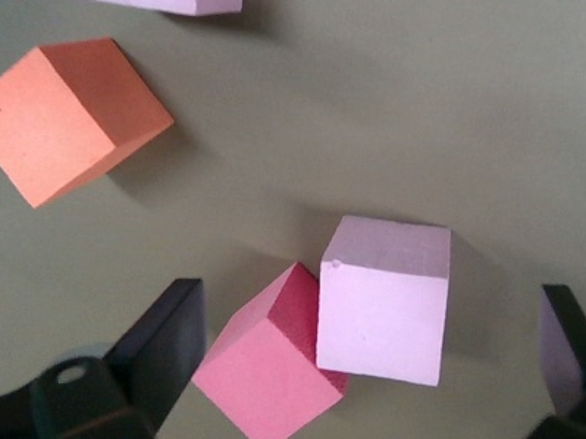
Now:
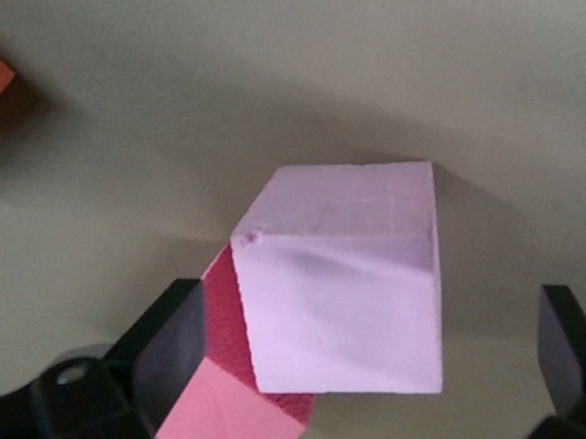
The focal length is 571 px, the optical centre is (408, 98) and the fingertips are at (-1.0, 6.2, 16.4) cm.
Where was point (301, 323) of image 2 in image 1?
[354, 325]
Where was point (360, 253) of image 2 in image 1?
[400, 285]
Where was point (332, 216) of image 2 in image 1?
[385, 258]
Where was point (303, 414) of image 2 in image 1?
[341, 387]
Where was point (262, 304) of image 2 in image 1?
[331, 309]
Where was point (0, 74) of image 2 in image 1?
[164, 120]
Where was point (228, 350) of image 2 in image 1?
[299, 336]
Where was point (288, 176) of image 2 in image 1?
[352, 223]
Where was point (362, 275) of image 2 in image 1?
[399, 299]
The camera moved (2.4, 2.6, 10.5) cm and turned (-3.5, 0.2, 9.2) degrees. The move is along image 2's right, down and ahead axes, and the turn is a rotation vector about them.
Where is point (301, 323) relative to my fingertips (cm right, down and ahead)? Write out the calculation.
Match in image 1: (354, 325)
Lens distortion: small
Without the rotation = (354, 325) rotated by (3.5, -0.2, -9.2) degrees = (387, 291)
Parallax in x = 387 - 301 = 86 px
Pixels from centre = 387 - 408 = -21 px
Depth = (focal length × move right - pixels from centre × move ahead) / parallax = (571 × 2.4 - (-21) × 10.5) / 86 = (1370.4 - (-220.5)) / 86 = 1590.9 / 86 = 18.5 cm
Right of the camera = (x - centre x) × depth / focal length = (301 - 408) × 18.5 / 571 = -3.5 cm
Down from the camera = (y - centre y) × depth / focal length = (323 - 98) × 18.5 / 571 = 7.3 cm
Offset = (right, down, depth) - fingertips = (-3.5, 7.3, 18.5) - (-1.0, 6.2, 16.4) = (-2.5, 1.1, 2.1) cm
Between the fingers? no
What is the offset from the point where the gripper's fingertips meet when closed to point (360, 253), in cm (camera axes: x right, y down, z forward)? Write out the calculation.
Match in image 1: (400, 285)
Lens distortion: small
Without the rotation = (400, 285) rotated by (3.5, -0.2, -9.2) degrees = (425, 246)
Parallax in x = 425 - 360 = 65 px
Pixels from centre = 425 - 408 = 17 px
Depth = (focal length × move right - pixels from centre × move ahead) / parallax = (571 × 2.4 - 17 × 10.5) / 65 = (1370.4 - 178.5) / 65 = 1191.9 / 65 = 18.3 cm
Right of the camera = (x - centre x) × depth / focal length = (360 - 408) × 18.3 / 571 = -1.5 cm
Down from the camera = (y - centre y) × depth / focal length = (253 - 98) × 18.3 / 571 = 5.0 cm
Offset = (right, down, depth) - fingertips = (-1.5, 5.0, 18.3) - (-1.0, 6.2, 16.4) = (-0.5, -1.2, 1.9) cm
Between the fingers? no
